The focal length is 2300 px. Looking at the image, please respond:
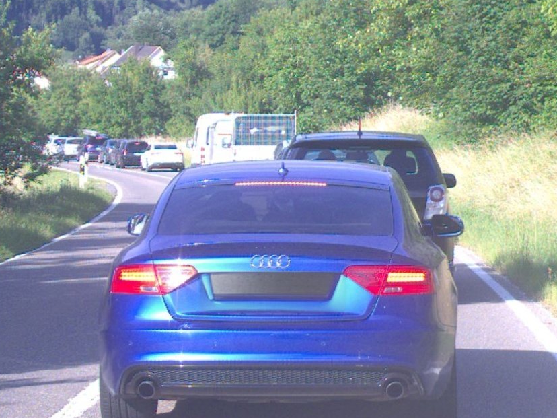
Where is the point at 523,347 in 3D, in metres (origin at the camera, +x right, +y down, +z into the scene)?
(1.81, 1.02, 17.05)

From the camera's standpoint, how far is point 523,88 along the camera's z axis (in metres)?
65.6

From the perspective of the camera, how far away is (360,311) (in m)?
10.9

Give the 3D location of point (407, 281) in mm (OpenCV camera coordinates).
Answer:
(614, 340, 10953)

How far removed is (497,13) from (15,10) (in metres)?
26.1

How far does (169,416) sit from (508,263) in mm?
17194

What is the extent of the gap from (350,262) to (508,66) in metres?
54.9

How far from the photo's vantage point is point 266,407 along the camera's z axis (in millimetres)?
11140

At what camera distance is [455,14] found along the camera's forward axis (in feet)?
231

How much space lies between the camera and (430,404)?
37.3 feet

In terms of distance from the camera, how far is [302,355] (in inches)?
425

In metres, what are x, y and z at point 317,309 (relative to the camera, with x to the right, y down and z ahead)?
(0.19, 0.47, 11.00)

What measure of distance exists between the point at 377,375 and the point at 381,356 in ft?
0.30

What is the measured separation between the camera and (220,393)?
1085cm

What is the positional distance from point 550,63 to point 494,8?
11.4m

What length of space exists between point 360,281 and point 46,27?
37119 mm

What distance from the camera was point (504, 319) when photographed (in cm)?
1960

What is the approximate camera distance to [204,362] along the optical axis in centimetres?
1084
